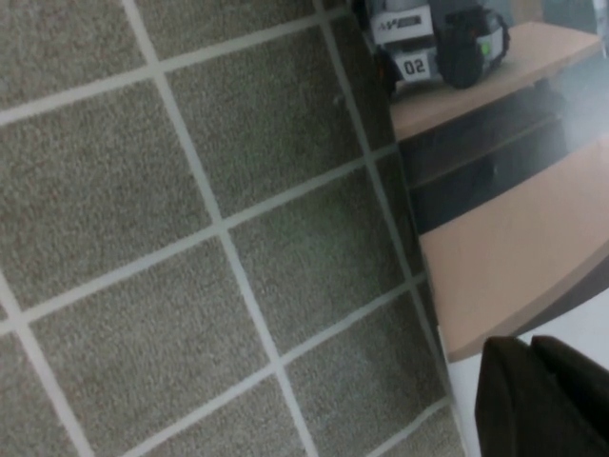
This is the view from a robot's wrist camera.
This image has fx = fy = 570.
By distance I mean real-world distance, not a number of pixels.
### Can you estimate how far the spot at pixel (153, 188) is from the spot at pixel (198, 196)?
approximately 0.4in

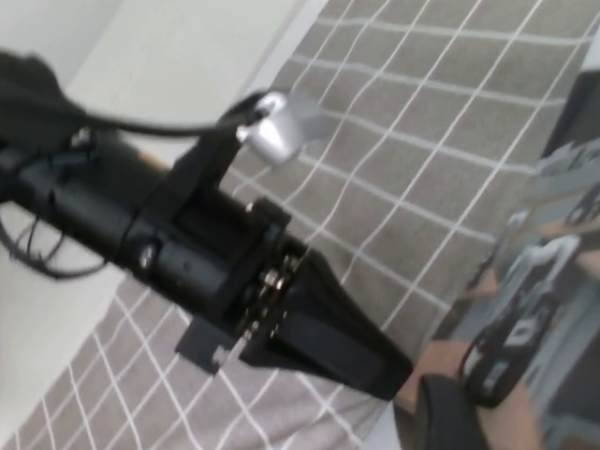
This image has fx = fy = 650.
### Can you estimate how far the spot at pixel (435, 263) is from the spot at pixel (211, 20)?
approximately 20.5in

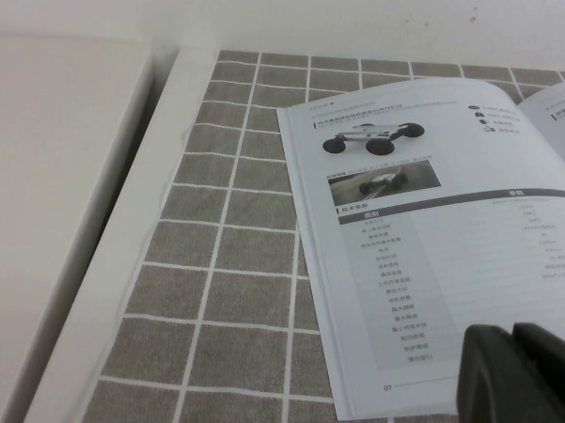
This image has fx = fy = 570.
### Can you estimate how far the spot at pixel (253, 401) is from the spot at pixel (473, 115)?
approximately 11.6in

